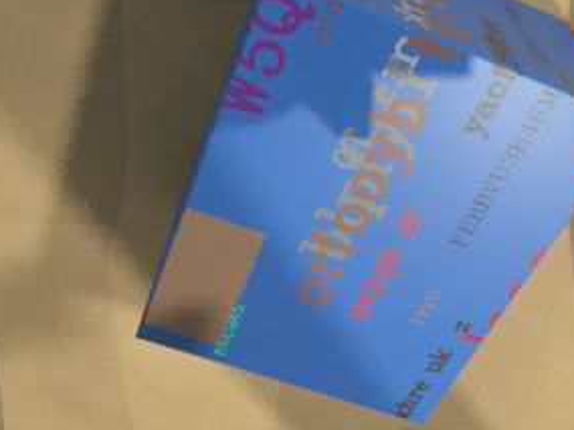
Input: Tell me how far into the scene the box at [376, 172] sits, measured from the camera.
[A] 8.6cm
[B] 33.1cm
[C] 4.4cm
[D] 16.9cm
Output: [D]
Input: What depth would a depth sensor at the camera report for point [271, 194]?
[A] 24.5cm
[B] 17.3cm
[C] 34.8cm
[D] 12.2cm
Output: [B]
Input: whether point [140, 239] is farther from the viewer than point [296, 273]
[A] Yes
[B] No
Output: [A]
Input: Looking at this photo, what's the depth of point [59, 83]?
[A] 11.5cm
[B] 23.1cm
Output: [B]
